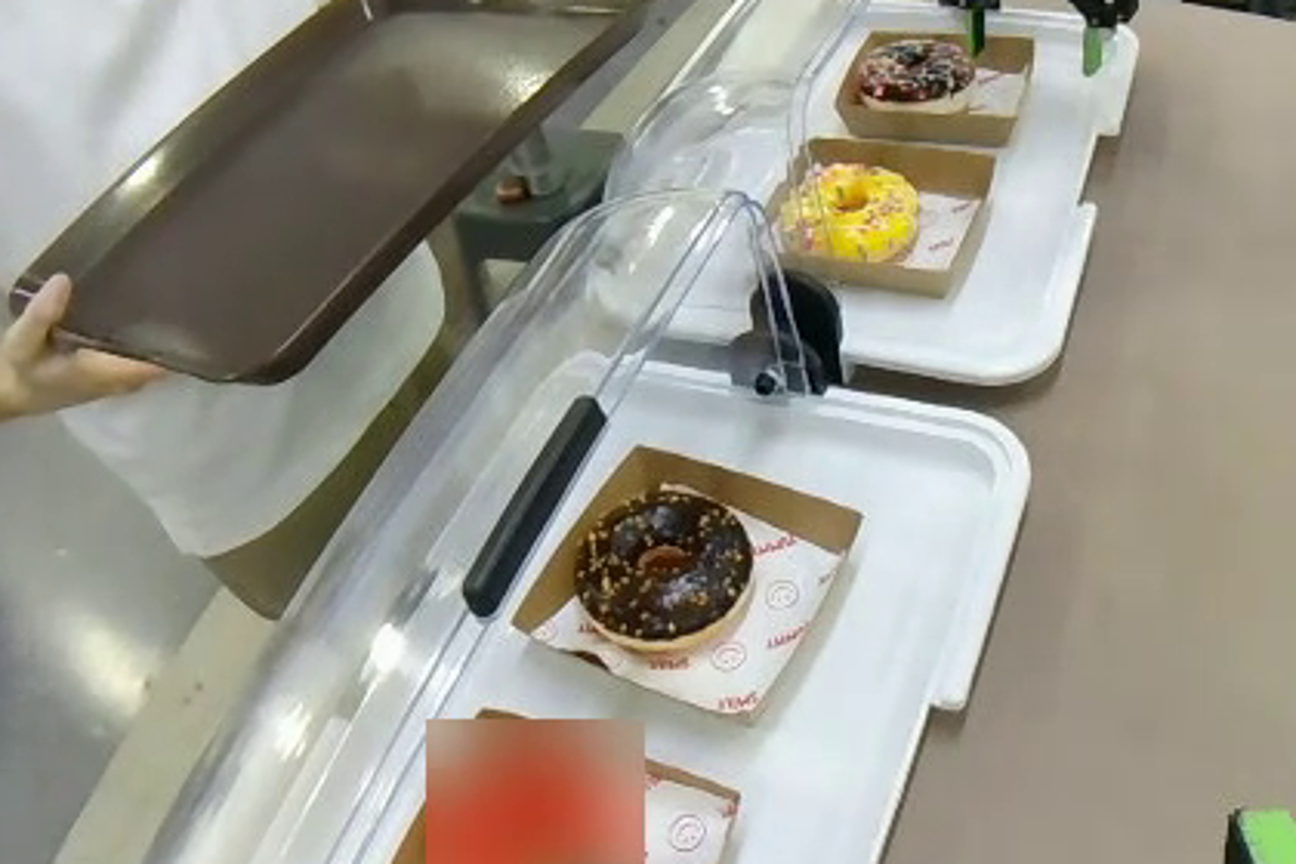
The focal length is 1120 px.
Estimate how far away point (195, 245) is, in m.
0.51
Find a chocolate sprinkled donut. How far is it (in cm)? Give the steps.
Location: (668, 566)
Endpoints: (594, 619), (737, 516)
Apparent size = √((737 − 594)² + (619 − 516)²) = 176 px
Actual size ≈ 9.3 cm
Distance = focal length × actual size ÷ apparent size = 1120 × 9.3 ÷ 176 = 59.2 cm
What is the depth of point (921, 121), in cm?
79.5
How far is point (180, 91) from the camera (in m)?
0.56
